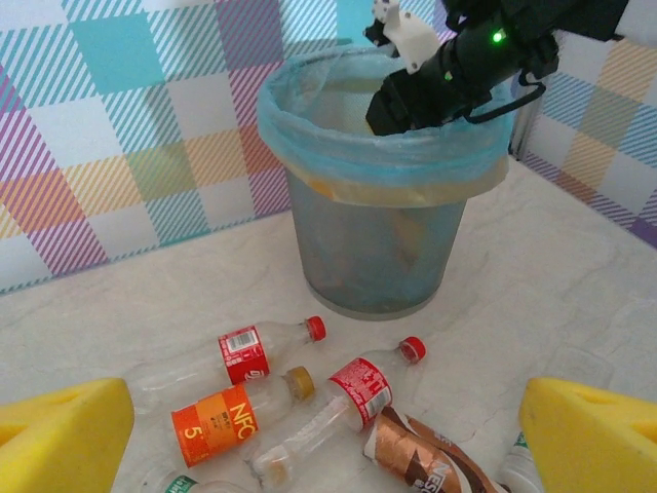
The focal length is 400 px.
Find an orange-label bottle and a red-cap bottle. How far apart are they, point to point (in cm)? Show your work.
Orange-label bottle: at (217, 423), depth ~ 39.9 cm
Red-cap bottle: at (359, 392), depth ~ 41.8 cm
Offset across the image ~ 14.6 cm
Depth offset = 41.8 - 39.9 = 1.9 cm
Distance = sqrt(offset across the image**2 + depth offset**2) = sqrt(14.6**2 + 1.9**2) = 14.7 cm
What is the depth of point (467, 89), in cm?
34.5
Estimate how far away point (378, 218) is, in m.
0.419
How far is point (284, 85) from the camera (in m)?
0.476
